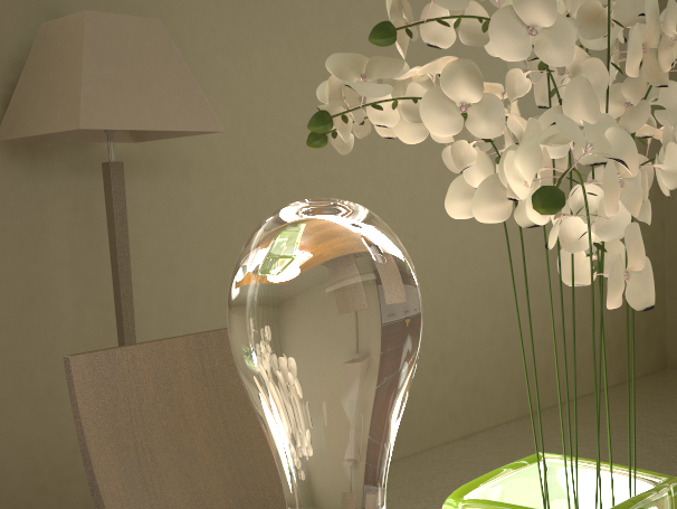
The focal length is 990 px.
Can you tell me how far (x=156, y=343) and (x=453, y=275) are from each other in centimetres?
338

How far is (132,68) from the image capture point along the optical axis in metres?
2.97

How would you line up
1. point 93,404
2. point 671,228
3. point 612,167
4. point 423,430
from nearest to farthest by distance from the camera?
point 612,167 < point 93,404 < point 423,430 < point 671,228

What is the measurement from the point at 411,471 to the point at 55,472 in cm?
164

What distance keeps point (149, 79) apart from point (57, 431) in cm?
121

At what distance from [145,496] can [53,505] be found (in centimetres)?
205

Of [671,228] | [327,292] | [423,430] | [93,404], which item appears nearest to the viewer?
[327,292]

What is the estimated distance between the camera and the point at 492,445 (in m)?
4.69

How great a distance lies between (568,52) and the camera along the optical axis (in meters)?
0.51

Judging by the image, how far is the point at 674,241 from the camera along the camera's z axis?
630 cm

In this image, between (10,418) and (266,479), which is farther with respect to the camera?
(10,418)

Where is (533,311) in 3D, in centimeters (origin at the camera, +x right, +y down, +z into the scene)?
(105, 31, 529)

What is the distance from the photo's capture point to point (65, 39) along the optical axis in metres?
2.98

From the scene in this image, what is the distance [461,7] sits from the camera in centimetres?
48

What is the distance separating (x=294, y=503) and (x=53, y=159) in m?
3.24

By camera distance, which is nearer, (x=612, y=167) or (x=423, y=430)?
(x=612, y=167)

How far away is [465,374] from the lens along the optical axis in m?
4.88

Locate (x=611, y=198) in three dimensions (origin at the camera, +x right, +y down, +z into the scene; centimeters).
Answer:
(13, -3, 46)

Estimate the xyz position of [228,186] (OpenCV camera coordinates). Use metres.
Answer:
(-0.42, -0.26, 3.84)

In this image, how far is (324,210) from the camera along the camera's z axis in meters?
0.25

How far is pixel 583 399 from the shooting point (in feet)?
18.3

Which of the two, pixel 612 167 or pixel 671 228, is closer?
pixel 612 167

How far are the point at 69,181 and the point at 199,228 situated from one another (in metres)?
0.54
